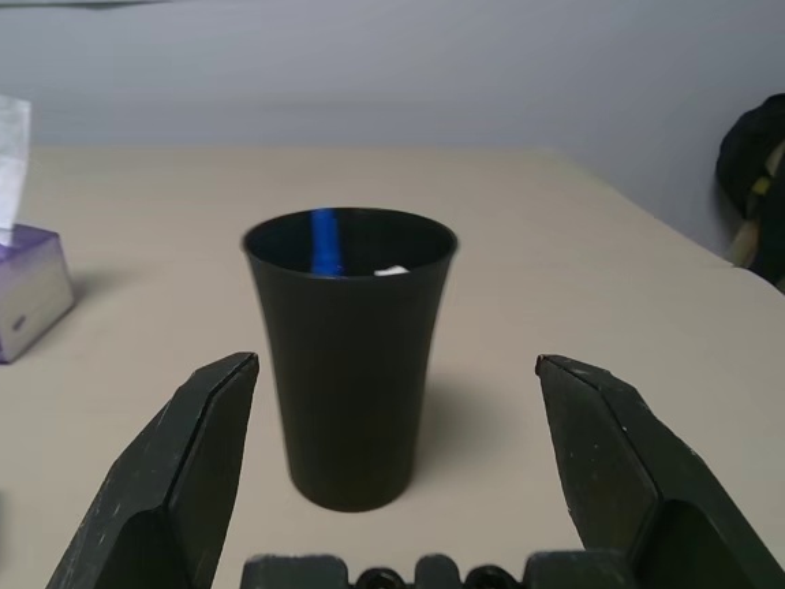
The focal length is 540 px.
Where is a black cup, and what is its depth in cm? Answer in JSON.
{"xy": [351, 353], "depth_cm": 19.0}
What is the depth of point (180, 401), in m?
0.099
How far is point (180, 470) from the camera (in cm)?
8.4
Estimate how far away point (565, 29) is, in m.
1.260
